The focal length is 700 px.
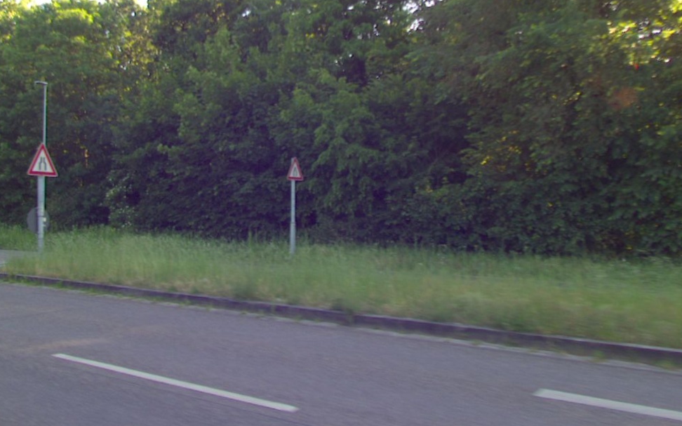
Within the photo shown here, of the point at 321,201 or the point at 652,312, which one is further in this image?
the point at 321,201

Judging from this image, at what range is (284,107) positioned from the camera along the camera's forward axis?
27.8 m

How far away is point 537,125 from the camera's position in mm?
22315

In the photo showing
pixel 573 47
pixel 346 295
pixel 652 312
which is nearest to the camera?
pixel 652 312

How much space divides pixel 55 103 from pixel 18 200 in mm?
6998

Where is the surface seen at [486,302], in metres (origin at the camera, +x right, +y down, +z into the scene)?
(1.70, 1.03, 8.75)

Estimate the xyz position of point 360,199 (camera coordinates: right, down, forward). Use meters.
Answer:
(0.68, -0.51, 27.39)

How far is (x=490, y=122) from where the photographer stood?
94.9ft

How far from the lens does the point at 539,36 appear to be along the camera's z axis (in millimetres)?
21585

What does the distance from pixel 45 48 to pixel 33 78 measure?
2100mm

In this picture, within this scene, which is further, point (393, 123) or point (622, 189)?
point (393, 123)

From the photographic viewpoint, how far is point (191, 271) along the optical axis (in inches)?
482

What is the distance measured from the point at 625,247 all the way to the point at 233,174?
1523cm

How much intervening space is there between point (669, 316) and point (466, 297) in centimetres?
233

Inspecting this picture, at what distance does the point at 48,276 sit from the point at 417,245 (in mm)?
15664

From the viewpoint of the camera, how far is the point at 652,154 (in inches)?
867

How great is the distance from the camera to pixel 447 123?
28.7 metres

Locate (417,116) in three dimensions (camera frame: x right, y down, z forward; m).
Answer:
(3.06, -3.94, 29.77)

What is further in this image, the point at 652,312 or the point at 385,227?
the point at 385,227

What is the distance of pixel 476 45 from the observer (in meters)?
28.9

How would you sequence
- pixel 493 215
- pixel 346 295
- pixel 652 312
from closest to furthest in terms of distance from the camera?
pixel 652 312, pixel 346 295, pixel 493 215

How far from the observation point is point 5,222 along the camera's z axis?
1527 inches

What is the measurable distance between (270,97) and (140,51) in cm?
2381
